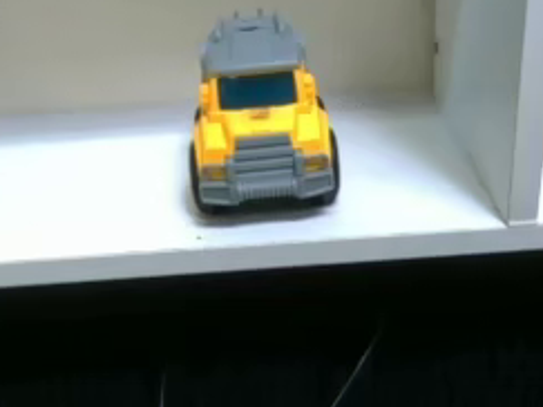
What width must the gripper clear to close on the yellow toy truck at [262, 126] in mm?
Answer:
Roughly 58mm.
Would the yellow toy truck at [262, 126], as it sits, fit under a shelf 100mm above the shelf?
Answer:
Yep.
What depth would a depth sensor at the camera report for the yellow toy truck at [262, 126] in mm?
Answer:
Roughly 303mm.
